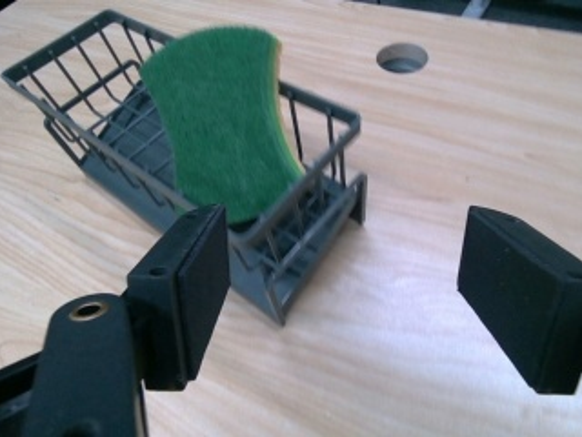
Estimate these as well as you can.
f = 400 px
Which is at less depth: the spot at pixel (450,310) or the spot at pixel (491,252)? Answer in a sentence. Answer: The spot at pixel (491,252) is nearer the lens.
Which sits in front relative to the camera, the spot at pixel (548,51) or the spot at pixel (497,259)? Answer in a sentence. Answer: The spot at pixel (497,259) is closer to the camera.
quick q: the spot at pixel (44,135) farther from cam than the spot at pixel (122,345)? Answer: Yes
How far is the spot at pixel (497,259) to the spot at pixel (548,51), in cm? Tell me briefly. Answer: Approximately 37.5 cm.
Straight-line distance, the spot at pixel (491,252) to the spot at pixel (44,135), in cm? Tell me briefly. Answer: Estimated: 43.1 cm.
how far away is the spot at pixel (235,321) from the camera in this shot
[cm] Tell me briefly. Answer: Roughly 25.8 cm from the viewpoint.
